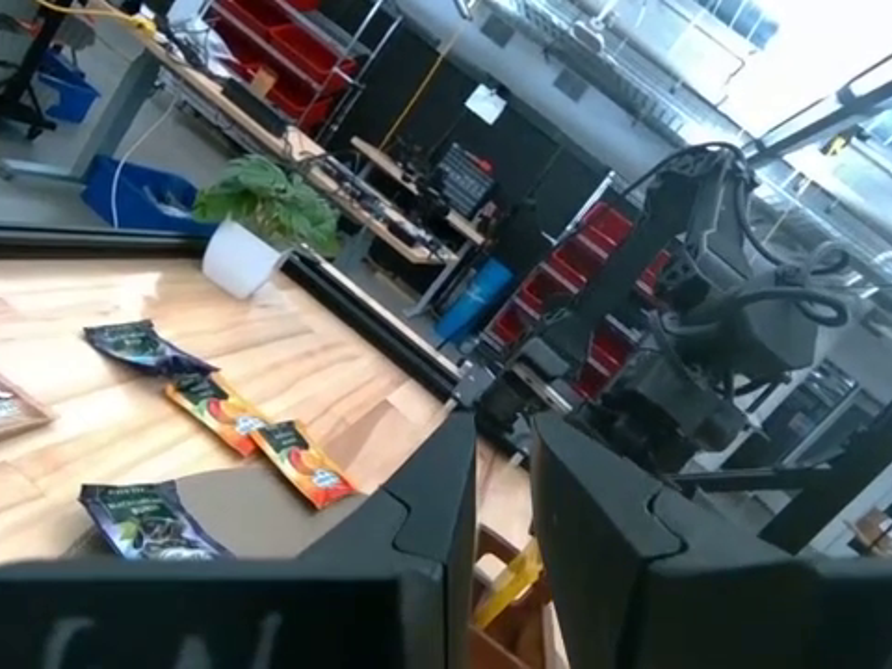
Prompt: What forward distance along the gripper's pointing direction separates the fingertips from the dark sachet at x=129, y=342? A rough figure will do. Reply in plain English.
Response: 12 in from the fingertips.

Prompt: Need the left-right offset of the dark sachet at x=129, y=342 wrt the fingertips. A rough figure will do. Reply in plain English.
Response: Something like 9 in to the left.

